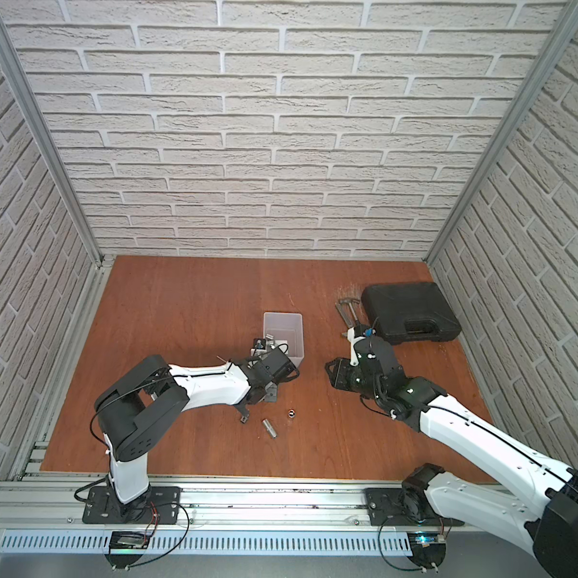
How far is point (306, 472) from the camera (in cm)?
80.4
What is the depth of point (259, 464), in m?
0.813
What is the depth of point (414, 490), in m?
0.664
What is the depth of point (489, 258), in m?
0.971
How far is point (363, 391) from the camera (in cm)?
69.1
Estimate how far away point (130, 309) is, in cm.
110.2
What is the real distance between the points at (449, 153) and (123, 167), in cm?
91.5
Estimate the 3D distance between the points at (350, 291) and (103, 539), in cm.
92.1
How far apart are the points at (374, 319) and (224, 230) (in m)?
0.556
